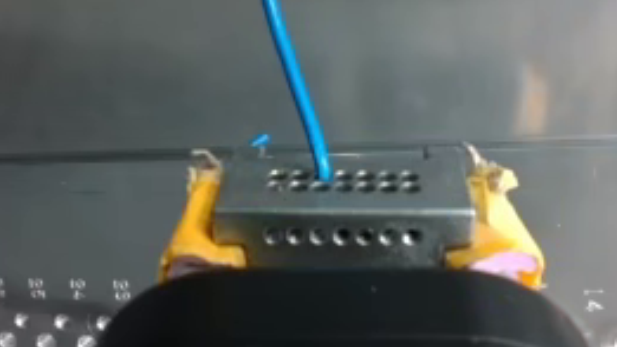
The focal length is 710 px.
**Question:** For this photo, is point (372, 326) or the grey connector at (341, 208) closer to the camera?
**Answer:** Closer: point (372, 326)

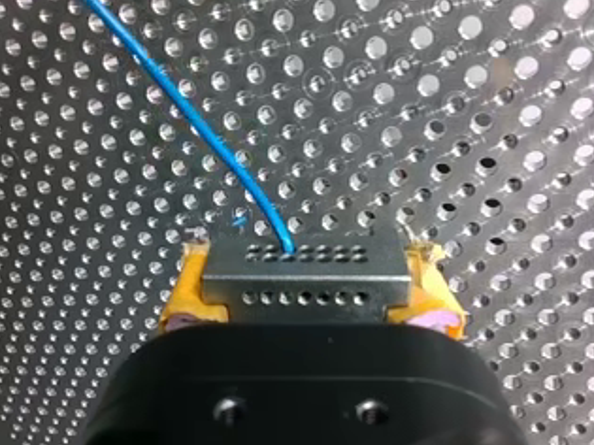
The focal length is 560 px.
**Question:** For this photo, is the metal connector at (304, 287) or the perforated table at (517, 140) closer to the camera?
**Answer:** Closer: the metal connector

